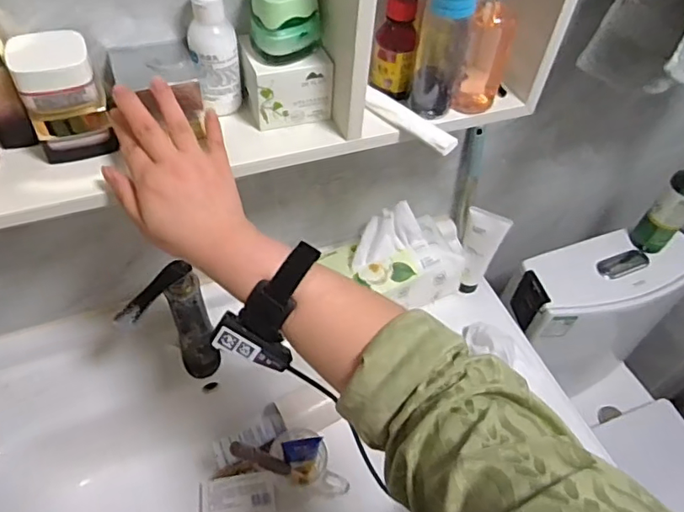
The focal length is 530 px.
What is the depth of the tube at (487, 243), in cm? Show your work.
Edge pixels: (492, 212), (462, 292)
Real span ≈ 12.4 cm
Span in the image = √((492 - 462)² + (292 - 212)²) = 85 px
Depth = focal length · real span / span in the image = 530 · 12.4 / 85 = 77.3 cm
